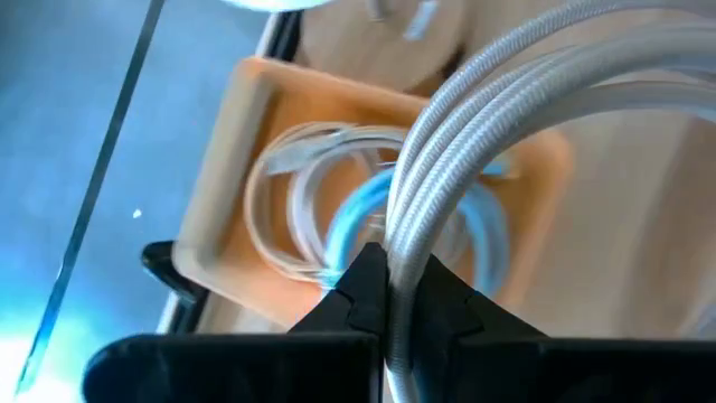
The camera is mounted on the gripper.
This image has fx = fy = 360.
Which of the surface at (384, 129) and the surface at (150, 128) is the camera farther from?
The surface at (150, 128) is farther.
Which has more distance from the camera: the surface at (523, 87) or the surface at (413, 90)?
The surface at (413, 90) sits farther back.
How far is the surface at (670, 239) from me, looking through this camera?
25.3 cm from the camera.
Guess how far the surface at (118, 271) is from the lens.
Approximately 157.4 cm.
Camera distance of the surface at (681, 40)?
That's 7.8 cm.
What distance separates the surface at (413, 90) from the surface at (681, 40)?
Around 22.0 cm.
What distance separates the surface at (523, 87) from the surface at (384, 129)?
Around 20.6 cm, point to point.
